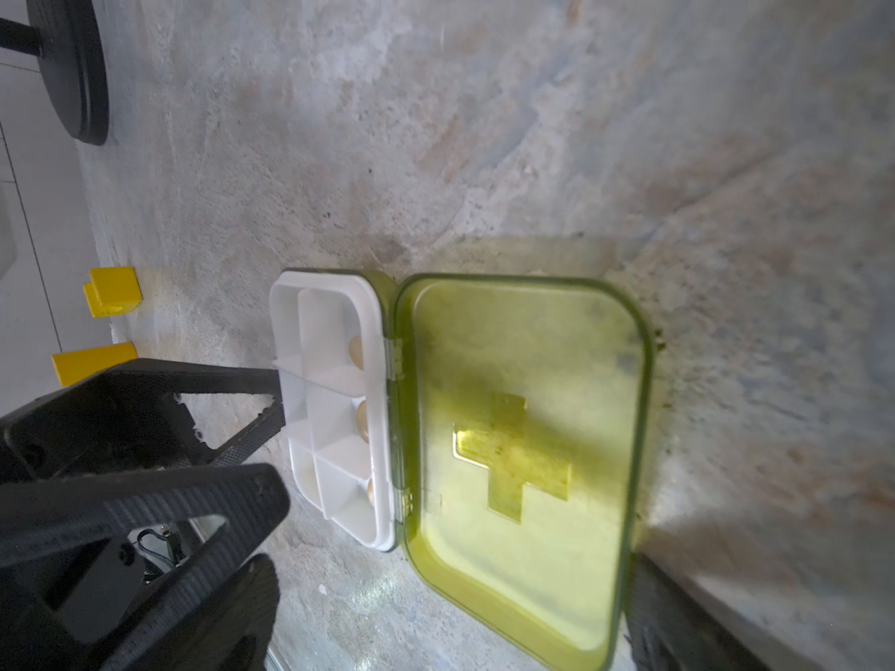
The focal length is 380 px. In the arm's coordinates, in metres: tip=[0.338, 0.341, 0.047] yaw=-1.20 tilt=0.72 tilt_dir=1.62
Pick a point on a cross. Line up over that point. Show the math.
Cross: pixel (498, 443)
Where the gripper would land: (507, 508)
Offset right in the image ~ -0.003 m
Offset up in the image ~ 0.019 m
Image right, in the arm's axes = (cos(yaw), sin(yaw)) = (cos(-1.20), sin(-1.20)) = (0.362, -0.932)
Image up, in the arm's axes = (-sin(yaw), cos(yaw)) = (0.932, 0.362)
Move = offset right * image right + offset up * image up = -0.003 * (0.362, -0.932) + 0.019 * (0.932, 0.362) = (0.017, 0.010) m
Target = tip + move = (0.338, 0.341) + (0.017, 0.010) = (0.355, 0.351) m
Length of the move = sqrt(0.017**2 + 0.010**2) = 0.01972 m
Already lined up (within 0.02 m)? 0.01972 < 0.02, so yes
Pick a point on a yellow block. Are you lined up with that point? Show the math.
Yellow block: pixel (113, 294)
Where the gripper would land: (507, 508)
Offset right in the image ~ -0.375 m
Offset up in the image ~ 0.037 m
Image right, in the arm's axes = (cos(yaw), sin(yaw)) = (cos(-1.20), sin(-1.20)) = (0.362, -0.932)
Image up, in the arm's axes = (-sin(yaw), cos(yaw)) = (0.932, 0.362)
Move = offset right * image right + offset up * image up = -0.375 * (0.362, -0.932) + 0.037 * (0.932, 0.362) = (-0.101, 0.363) m
Target = tip + move = (0.338, 0.341) + (-0.101, 0.363) = (0.237, 0.704) m
Length of the move = sqrt((-0.101)**2 + 0.363**2) = 0.377 m
Lined up (within 0.02 m)? 0.377 >= 0.02, so no
